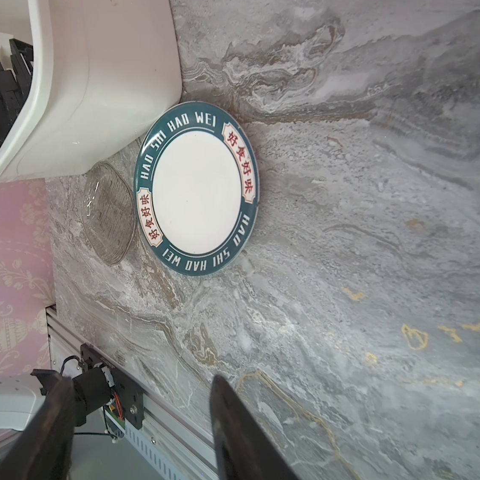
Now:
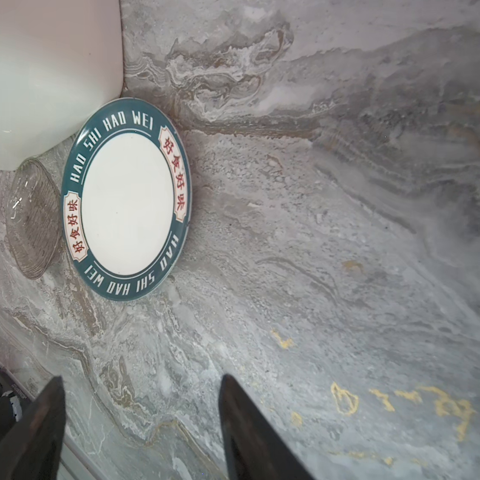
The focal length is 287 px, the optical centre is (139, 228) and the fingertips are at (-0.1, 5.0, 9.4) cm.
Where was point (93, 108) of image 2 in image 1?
[158, 113]
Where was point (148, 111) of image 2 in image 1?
[211, 110]
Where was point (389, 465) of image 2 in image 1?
[460, 386]
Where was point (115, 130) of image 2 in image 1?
[179, 130]
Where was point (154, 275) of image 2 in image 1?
[228, 251]
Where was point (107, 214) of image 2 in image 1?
[178, 204]
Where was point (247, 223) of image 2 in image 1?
[312, 198]
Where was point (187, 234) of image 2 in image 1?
[257, 213]
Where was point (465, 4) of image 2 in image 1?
out of view
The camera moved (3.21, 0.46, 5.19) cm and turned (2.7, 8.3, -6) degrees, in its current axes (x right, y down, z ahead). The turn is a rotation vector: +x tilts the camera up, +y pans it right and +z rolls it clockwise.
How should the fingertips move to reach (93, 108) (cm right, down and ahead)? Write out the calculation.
Match in image 1: (158, 113)
Lens distortion: small
Corrected for the turn = (158, 113) rotated by (-2.7, -8.3, 6) degrees = (127, 129)
Disparity in x = 127 - 93 = 34 px
Pixels from centre = 127 - 139 = -12 px
Depth = (focal length * move right - pixels from centre * move ahead) / disparity = (287 * 3.21 - (-12) * 5.19) / 34 = (921.27 - (-62.28)) / 34 = 983.55 / 34 = 28.9 cm
Right of the camera ~ -4.7 cm
Down from the camera ~ -11.4 cm
From the fingertips = (right, down, depth) - fingertips = (-4.7, -11.4, 28.9) - (-0.1, 5.0, 9.4) = (-4.6, -16.4, 19.5) cm
Would closing now pinch that exact spot? no
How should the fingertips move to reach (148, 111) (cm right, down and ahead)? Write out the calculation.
Match in image 1: (211, 110)
Lens distortion: small
Corrected for the turn = (211, 110) rotated by (-2.7, -8.3, 6) degrees = (178, 134)
Disparity in x = 178 - 148 = 30 px
Pixels from centre = 178 - 139 = 39 px
Depth = (focal length * move right - pixels from centre * move ahead) / disparity = (287 * 3.21 - 39 * 5.19) / 30 = (921.27 - 202.41) / 30 = 718.86 / 30 = 24.0 cm
Right of the camera ~ 0.7 cm
Down from the camera ~ -9.2 cm
From the fingertips = (right, down, depth) - fingertips = (0.7, -9.2, 24.0) - (-0.1, 5.0, 9.4) = (0.8, -14.2, 14.6) cm
Would closing now pinch that exact spot? no
